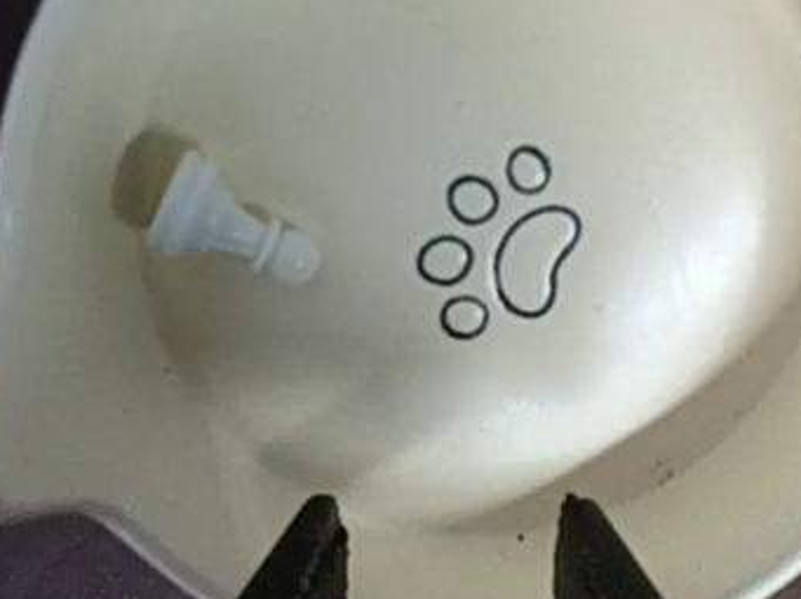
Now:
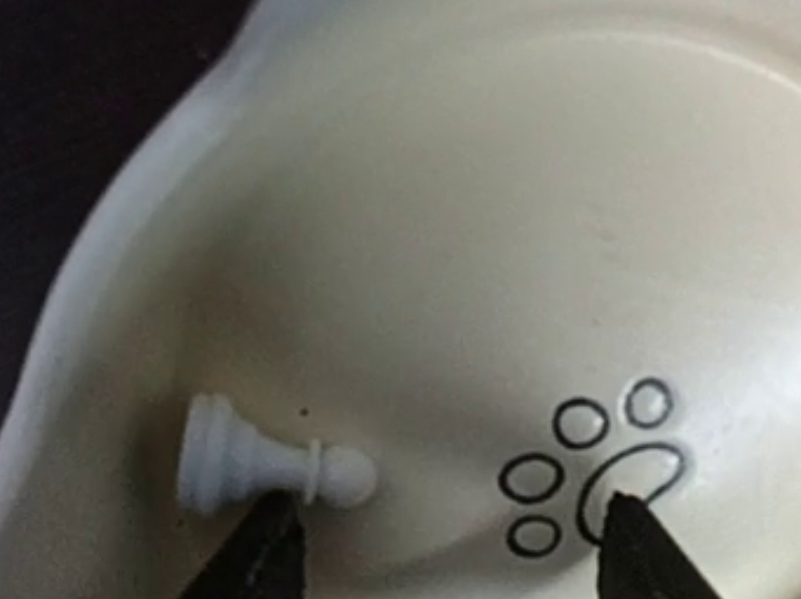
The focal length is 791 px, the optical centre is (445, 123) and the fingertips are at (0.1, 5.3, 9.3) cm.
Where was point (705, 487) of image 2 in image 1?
[606, 245]
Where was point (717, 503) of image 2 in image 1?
[623, 260]
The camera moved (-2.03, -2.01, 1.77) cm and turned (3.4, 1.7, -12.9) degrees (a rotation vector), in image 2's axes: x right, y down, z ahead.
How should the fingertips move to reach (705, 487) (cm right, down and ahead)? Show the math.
In image 1: (606, 245)
Lens distortion: too large to triangulate
Depth by eye ≈ 9.6 cm
Right of the camera ≈ 3.5 cm
Down from the camera ≈ 4.9 cm
From the fingertips = (right, down, depth) - fingertips = (3.5, 4.9, 9.6) - (0.1, 5.3, 9.3) = (3.4, -0.4, 0.3) cm
Between the fingers? maybe
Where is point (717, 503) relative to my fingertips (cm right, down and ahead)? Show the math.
In image 1: (623, 260)
Lens distortion: too large to triangulate
Depth by eye ≈ 9.6 cm
Right of the camera ≈ 3.7 cm
Down from the camera ≈ 5.2 cm
From the fingertips = (right, down, depth) - fingertips = (3.7, 5.2, 9.6) - (0.1, 5.3, 9.3) = (3.6, -0.1, 0.3) cm
Between the fingers? maybe
